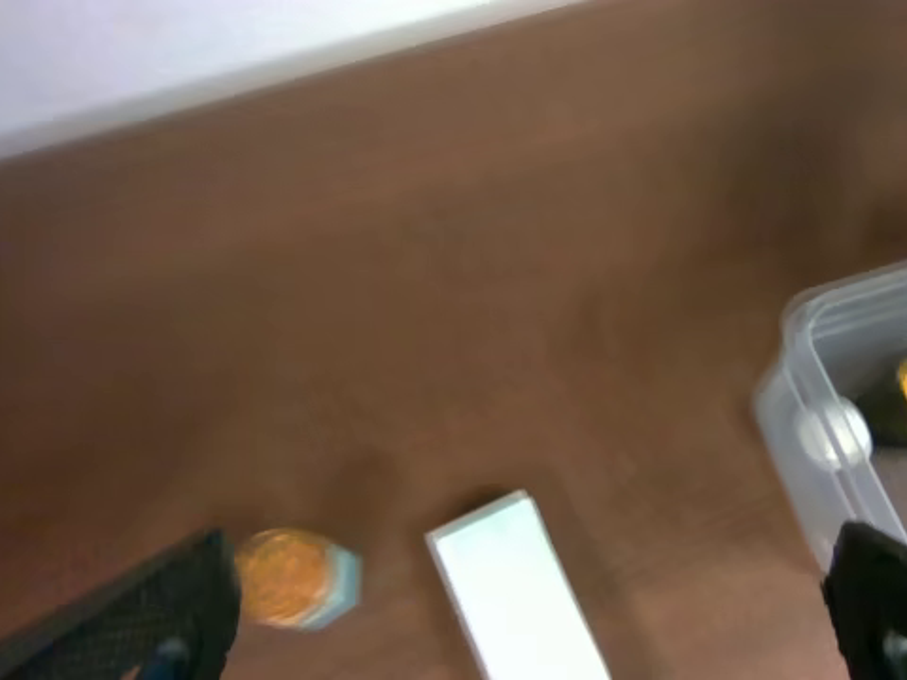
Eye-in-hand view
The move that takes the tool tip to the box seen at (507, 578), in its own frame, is 0.014 metres to the left, 0.156 metres down and 0.140 metres forward.
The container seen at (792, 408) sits 0.225 metres from the gripper's fingertips.
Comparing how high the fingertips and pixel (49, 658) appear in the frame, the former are higher.
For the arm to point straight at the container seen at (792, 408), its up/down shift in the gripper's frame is 0.082 metres down.
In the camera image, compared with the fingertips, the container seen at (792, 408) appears higher.
